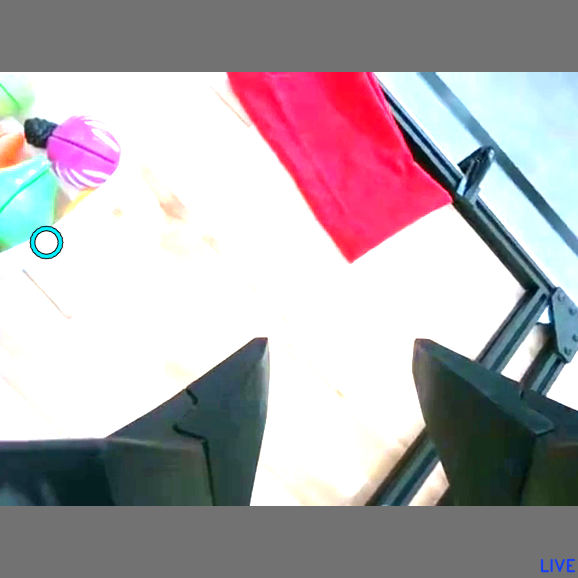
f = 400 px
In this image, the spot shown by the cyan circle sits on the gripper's left.
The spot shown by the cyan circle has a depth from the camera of 26.7cm.
